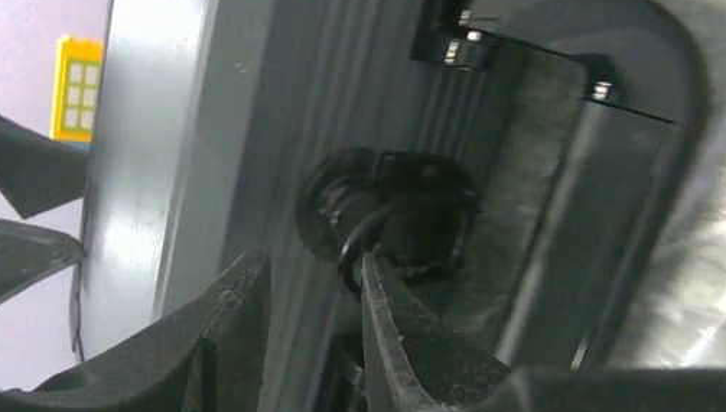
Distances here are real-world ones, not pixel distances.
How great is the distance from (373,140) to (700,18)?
0.276ft

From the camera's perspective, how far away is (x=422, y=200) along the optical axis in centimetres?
16.8

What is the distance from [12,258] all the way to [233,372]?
243mm

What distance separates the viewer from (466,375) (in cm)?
7.8

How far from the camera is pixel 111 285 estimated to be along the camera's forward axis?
0.858 feet

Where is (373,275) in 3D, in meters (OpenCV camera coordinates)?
(0.002, 0.014, 0.125)

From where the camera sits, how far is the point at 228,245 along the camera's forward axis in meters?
0.16

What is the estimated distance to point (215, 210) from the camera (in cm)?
15.9

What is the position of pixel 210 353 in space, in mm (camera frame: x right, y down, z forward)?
(-21, 20, 87)

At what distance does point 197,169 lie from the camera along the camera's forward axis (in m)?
0.16

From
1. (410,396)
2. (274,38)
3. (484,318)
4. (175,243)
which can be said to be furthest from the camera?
(484,318)

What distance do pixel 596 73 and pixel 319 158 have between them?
70 millimetres

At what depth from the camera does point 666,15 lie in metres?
0.14

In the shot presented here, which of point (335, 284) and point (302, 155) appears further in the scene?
point (335, 284)

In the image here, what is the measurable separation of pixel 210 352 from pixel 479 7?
0.10 metres

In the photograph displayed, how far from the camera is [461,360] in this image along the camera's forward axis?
83 mm

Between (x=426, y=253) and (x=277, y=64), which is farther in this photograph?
(x=426, y=253)

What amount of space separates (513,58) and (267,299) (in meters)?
0.10

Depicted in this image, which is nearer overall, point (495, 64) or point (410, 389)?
point (410, 389)

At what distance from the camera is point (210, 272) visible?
16.4 cm

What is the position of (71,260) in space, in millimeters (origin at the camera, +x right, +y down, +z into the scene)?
(-145, 27, 306)

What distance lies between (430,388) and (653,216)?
96mm

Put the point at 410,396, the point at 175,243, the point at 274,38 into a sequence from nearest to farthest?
the point at 410,396, the point at 274,38, the point at 175,243
